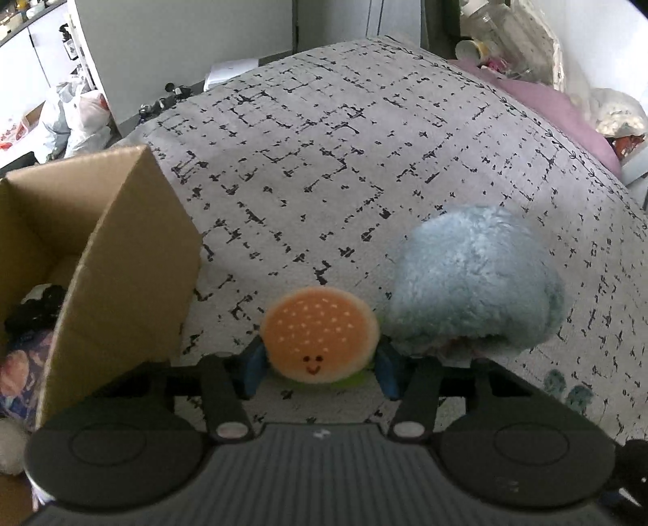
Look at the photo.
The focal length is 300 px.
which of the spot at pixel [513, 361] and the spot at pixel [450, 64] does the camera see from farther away The spot at pixel [450, 64], it's more distant.
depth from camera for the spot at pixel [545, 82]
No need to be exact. Close to 0.36 meters.
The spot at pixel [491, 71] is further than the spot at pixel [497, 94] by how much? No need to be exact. The spot at pixel [491, 71] is 0.11 meters farther back.
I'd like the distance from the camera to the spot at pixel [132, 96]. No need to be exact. The depth is 0.86 meters.
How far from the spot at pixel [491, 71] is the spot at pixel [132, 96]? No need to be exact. It comes to 1.19 meters.
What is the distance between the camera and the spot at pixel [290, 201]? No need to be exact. Maybe 0.21 meters.
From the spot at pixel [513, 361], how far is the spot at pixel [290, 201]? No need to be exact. Looks like 0.18 meters.
